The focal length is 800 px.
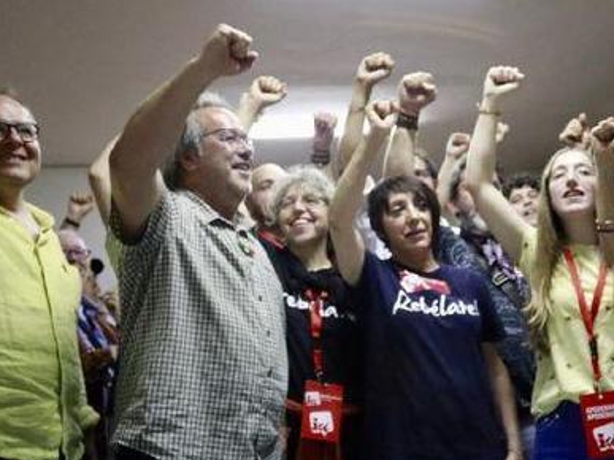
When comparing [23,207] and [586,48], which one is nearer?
[23,207]

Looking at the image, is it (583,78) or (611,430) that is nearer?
(611,430)

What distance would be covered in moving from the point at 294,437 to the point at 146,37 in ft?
11.3

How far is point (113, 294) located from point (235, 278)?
11.6 feet

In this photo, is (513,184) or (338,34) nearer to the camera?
(513,184)

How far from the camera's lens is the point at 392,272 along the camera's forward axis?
2.21m

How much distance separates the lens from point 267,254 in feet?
7.15

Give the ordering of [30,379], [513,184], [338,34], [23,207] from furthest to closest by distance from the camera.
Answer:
[338,34], [513,184], [23,207], [30,379]

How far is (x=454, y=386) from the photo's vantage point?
201 centimetres

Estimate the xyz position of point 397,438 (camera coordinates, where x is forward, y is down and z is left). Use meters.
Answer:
(1.95, 0.52, -0.23)

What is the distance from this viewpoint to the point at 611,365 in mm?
1987

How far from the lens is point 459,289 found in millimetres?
2218

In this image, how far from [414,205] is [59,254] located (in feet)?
3.11

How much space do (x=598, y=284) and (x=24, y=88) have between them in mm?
4533

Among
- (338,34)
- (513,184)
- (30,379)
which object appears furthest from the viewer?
(338,34)

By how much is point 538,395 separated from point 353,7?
10.2 feet

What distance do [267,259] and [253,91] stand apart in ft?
2.15

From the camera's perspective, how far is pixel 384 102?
2.17 metres

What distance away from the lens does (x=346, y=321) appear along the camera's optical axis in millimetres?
2248

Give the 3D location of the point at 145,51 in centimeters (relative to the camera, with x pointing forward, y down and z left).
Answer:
(518, -110, 97)

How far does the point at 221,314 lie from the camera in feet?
5.65

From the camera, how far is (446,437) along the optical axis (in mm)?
1948

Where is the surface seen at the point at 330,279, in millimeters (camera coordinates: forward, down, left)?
(2263, 142, -72)
